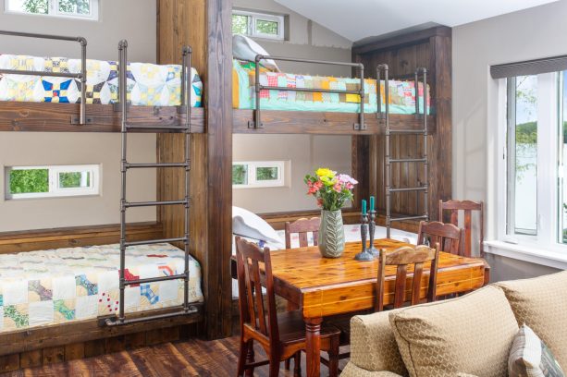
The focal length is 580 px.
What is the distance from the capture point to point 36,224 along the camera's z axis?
15.3 feet

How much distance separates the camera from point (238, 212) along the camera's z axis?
14.6 ft

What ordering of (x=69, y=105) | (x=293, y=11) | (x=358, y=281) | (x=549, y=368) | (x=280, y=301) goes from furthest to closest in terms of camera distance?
(x=293, y=11)
(x=280, y=301)
(x=69, y=105)
(x=358, y=281)
(x=549, y=368)

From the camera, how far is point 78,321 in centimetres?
374

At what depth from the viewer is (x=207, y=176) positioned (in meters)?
4.09

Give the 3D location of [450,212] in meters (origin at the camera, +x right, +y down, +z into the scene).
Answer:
(1.48, 0.21, 5.18)

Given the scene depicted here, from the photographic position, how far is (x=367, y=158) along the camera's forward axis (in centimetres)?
616

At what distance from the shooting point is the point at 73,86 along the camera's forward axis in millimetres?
3693

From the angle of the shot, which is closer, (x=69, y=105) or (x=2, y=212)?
(x=69, y=105)

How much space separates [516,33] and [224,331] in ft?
10.5

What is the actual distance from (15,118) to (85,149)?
4.25ft

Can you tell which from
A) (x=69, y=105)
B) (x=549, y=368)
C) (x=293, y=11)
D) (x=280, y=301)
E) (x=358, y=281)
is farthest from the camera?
(x=293, y=11)

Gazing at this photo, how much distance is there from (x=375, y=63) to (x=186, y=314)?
10.9 ft

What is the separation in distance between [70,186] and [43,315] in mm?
1491

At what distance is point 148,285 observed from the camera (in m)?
3.96

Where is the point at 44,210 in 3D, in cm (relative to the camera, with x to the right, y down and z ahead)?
(-192, 18, 470)

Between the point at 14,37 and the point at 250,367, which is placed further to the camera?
the point at 14,37

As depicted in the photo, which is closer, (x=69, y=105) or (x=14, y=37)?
(x=69, y=105)

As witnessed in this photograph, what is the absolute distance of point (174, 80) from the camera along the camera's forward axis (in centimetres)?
404

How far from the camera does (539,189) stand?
4570mm

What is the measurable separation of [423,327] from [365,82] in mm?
3155

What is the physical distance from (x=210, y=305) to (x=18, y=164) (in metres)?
1.90

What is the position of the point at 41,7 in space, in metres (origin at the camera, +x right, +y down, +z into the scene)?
(-1.96, -1.46, 4.73)
